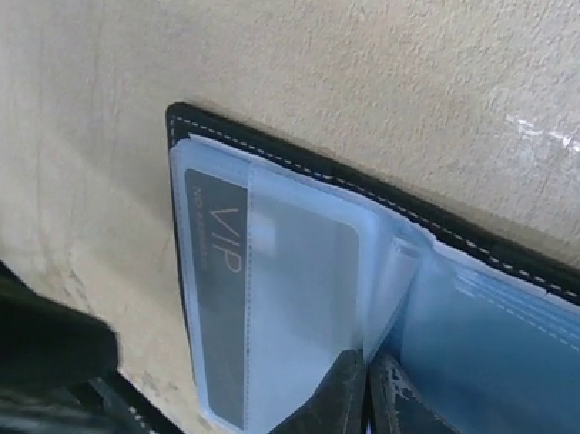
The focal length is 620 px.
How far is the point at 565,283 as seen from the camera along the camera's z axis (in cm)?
10.1

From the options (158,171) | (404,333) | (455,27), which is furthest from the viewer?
(158,171)

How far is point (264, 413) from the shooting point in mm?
184

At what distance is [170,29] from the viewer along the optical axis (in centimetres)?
16.8

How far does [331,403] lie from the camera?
3.95 inches

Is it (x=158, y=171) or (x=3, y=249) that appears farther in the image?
(x=3, y=249)

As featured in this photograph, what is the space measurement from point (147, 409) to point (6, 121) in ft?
0.437

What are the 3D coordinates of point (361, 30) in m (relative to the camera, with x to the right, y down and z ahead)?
(0.014, -0.036, 0.123)

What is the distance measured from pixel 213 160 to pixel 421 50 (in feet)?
0.213

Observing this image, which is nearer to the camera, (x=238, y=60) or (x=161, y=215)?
(x=238, y=60)

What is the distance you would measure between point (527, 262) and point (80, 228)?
19.5 cm

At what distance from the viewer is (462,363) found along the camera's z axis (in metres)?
0.120

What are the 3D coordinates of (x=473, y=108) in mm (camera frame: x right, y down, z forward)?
(33, -19, 109)

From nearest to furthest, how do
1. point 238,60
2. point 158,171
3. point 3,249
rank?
1. point 238,60
2. point 158,171
3. point 3,249

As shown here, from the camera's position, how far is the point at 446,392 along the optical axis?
0.125 metres

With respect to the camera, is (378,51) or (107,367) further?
(107,367)

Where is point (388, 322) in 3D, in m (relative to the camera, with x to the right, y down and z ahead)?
(0.022, 0.023, 0.132)

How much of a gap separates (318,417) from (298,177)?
0.205ft

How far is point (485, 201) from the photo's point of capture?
114mm

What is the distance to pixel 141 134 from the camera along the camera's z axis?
19.7cm

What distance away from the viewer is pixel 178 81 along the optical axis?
0.173 metres

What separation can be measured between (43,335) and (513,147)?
4.72 inches

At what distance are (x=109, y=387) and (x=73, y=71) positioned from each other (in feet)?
0.491
